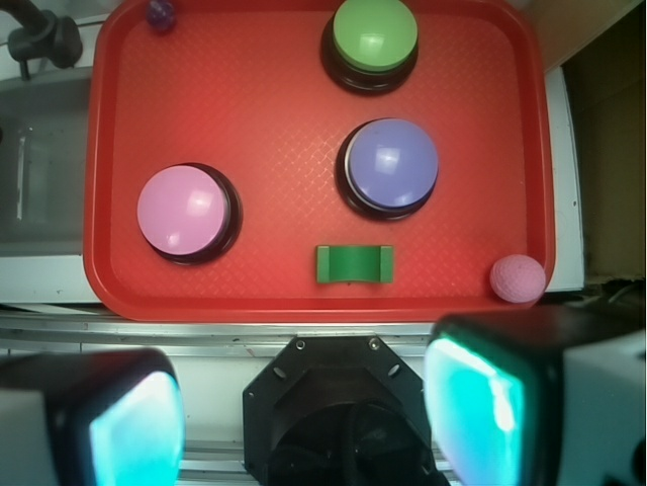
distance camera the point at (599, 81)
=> 28.4 cm
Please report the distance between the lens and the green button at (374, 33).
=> 26.6 cm
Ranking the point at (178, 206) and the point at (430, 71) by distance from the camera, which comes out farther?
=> the point at (430, 71)
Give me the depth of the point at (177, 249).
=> 26.2 cm
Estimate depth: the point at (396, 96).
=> 29.9 cm
